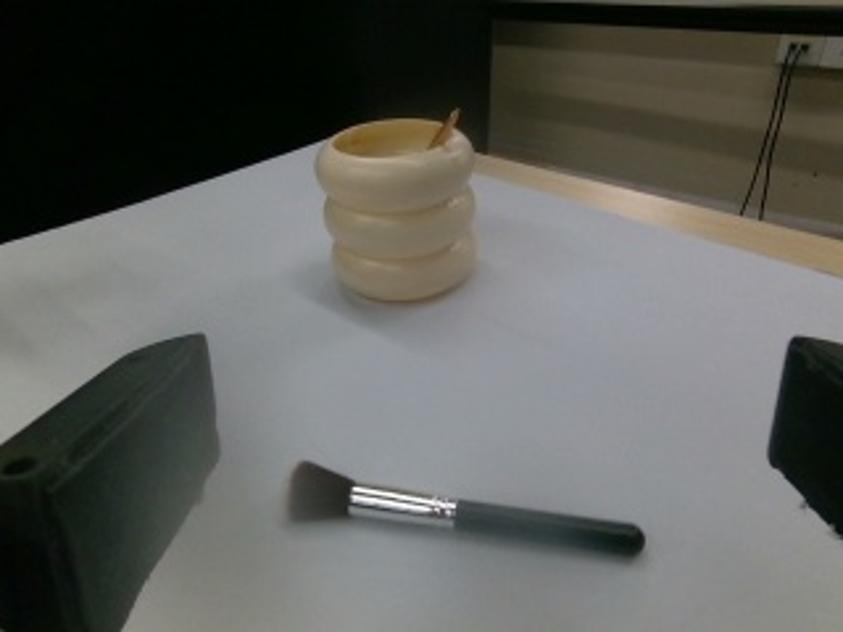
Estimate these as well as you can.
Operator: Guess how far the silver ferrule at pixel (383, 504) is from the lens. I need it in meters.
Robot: Around 0.239m.
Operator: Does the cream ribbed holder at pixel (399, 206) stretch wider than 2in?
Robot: yes
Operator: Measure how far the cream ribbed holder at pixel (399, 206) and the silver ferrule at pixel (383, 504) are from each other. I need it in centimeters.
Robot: Roughly 17.5cm.
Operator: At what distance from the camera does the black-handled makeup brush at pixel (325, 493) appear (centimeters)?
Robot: The depth is 24.6cm.
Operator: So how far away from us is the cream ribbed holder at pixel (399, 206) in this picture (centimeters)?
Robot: About 33.9cm from the camera.
